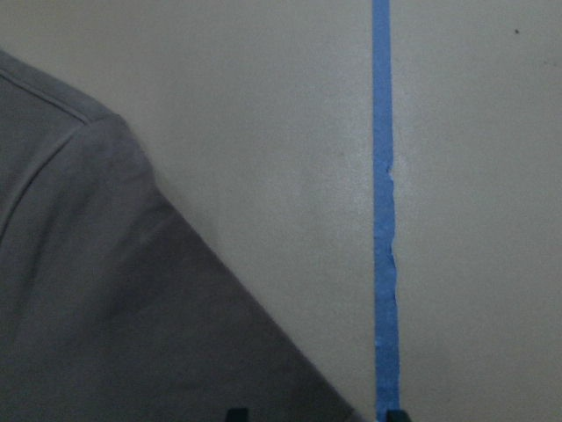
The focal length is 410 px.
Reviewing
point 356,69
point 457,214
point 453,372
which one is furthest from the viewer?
point 356,69

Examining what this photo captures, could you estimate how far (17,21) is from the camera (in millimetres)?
252

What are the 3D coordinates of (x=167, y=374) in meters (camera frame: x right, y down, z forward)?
(-0.049, 0.070, 0.174)

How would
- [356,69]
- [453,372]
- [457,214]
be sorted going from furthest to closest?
[356,69], [457,214], [453,372]

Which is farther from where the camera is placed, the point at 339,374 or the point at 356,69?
the point at 356,69

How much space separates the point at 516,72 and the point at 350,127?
97 millimetres

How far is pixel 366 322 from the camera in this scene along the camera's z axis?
178 mm

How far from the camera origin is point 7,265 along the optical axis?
19.3 cm

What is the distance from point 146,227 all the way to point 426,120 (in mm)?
153

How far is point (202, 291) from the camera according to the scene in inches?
7.31

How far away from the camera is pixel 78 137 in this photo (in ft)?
0.706

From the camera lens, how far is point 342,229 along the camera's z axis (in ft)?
0.634

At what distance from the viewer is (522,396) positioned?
164 millimetres

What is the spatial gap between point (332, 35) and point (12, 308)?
0.713 ft

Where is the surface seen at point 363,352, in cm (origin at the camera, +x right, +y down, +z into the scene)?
(3.5, 6.1, 17.3)

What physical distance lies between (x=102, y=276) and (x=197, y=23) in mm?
157

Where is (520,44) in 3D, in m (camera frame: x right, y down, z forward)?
(0.134, -0.093, 0.228)

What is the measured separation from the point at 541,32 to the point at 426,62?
70 mm

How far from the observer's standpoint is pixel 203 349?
0.176 meters

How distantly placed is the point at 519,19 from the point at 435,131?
0.307ft

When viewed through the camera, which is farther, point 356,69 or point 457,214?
point 356,69

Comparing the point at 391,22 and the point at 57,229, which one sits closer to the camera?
the point at 57,229

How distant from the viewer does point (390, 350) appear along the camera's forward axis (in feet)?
0.566
